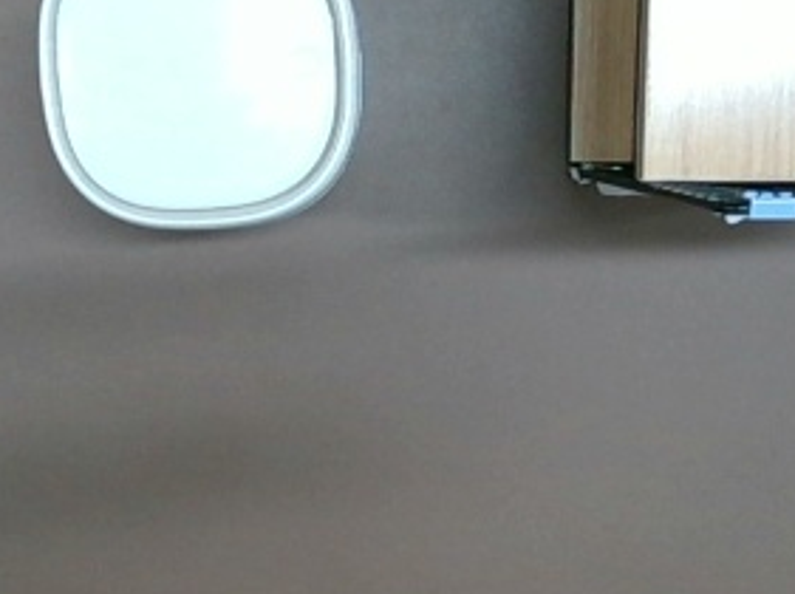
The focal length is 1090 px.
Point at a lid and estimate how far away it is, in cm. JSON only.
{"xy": [199, 41], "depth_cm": 44.7}
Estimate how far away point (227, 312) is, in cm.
60.2
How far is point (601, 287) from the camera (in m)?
0.597
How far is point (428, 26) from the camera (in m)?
0.574
